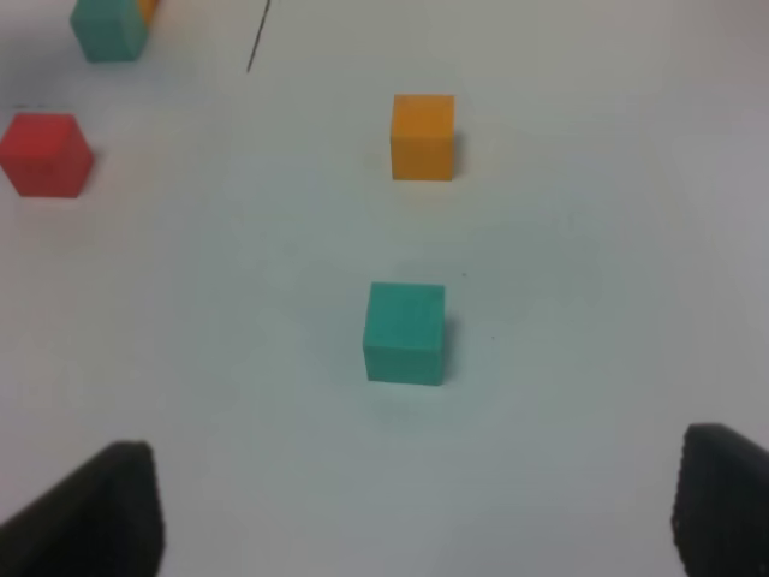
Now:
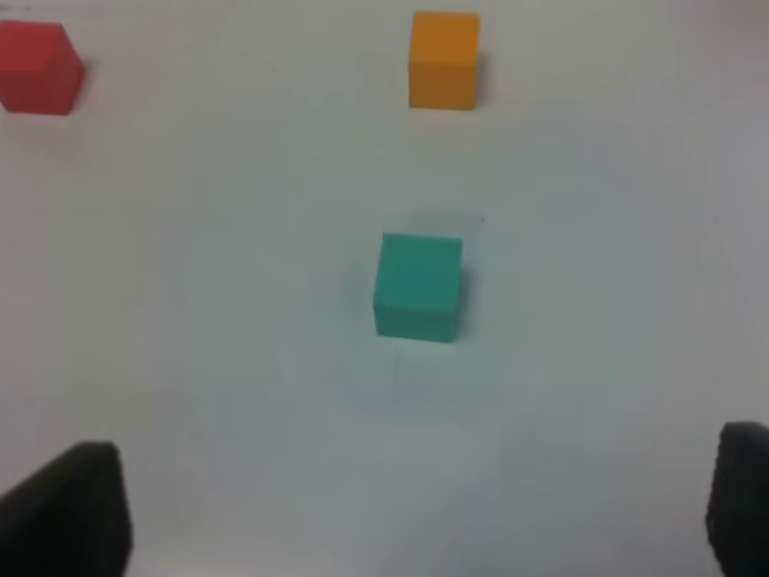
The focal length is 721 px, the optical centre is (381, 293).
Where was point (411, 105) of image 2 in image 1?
[394, 177]
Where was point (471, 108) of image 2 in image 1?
[450, 178]
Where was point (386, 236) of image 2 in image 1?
[374, 284]
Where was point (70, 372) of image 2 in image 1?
[72, 426]
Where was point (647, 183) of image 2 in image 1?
[615, 237]
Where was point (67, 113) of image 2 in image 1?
[76, 196]
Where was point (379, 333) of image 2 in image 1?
[370, 378]
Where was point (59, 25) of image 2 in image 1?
[72, 116]
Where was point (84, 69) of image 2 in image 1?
[93, 156]
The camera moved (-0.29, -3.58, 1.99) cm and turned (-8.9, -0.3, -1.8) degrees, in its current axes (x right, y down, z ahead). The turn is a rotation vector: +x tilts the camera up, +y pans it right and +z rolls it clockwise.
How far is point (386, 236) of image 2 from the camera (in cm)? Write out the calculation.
Same point in image 1: (374, 284)
Lens distortion: small
With the camera's turn undone = (374, 284) rotated by (8.9, 0.3, 1.8) degrees = (380, 171)
Parallax in y = 171 − 236 = -65 px
Pixels from centre = 171 − 293 = -122 px
Depth = (focal length × move down − pixels from centre × move ahead) ÷ parallax = (721 × (-3.58) − (-122) × 1.99) ÷ (-65) = (-2581.18 − (-242.78)) ÷ (-65) = -2338.4 ÷ (-65) = 36.0 cm
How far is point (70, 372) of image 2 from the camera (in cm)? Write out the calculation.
Same point in image 1: (72, 426)
Lens distortion: small
With the camera's turn undone = (72, 426) rotated by (8.9, 0.3, 1.8) degrees = (79, 303)
Parallax in y = 303 − 372 = -69 px
Pixels from centre = 303 − 293 = 10 px
Depth = (focal length × move down − pixels from centre × move ahead) ÷ parallax = (721 × (-3.58) − 10 × 1.99) ÷ (-69) = (-2581.18 − 19.9) ÷ (-69) = -2601.08 ÷ (-69) = 37.7 cm
